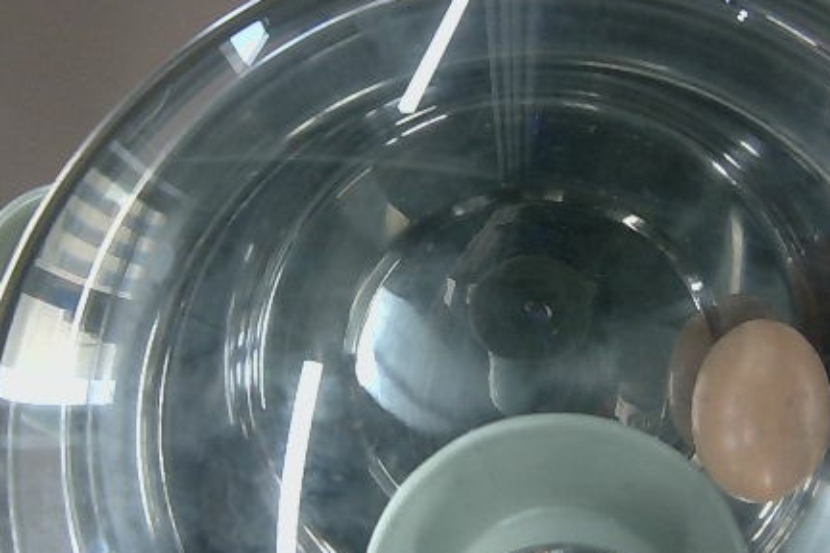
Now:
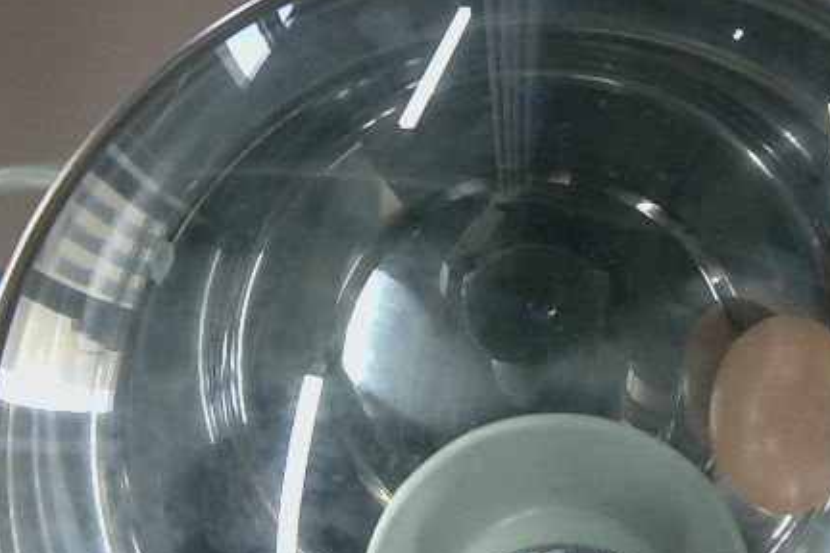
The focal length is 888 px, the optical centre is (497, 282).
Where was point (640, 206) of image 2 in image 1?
[627, 221]
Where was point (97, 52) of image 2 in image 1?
[133, 83]
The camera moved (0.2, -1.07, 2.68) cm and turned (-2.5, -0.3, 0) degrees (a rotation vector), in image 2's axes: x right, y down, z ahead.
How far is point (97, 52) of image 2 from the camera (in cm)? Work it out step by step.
In image 1: (133, 83)
Lens distortion: small
Corrected for the turn = (133, 83) rotated by (2.5, 0.3, 0) degrees = (135, 42)
Shift in x = 135 - 97 = 38 px
Pixels from centre = 135 - 497 = -362 px
Depth = (focal length · move right - pixels from centre · move ahead) / shift = (888 · 0.2 - (-362) · 2.68) / 38 = (177.6 - (-970.16)) / 38 = 1147.76 / 38 = 30.2 cm
